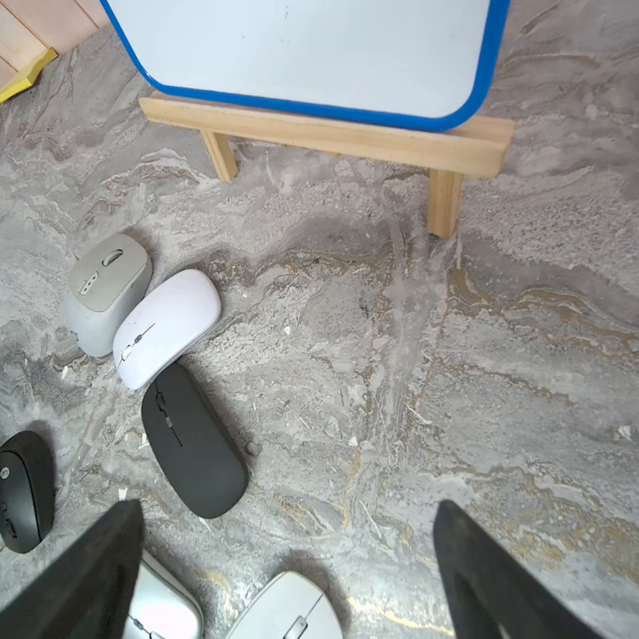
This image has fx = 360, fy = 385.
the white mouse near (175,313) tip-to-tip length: 11.0 cm
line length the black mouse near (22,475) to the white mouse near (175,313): 20.9 cm
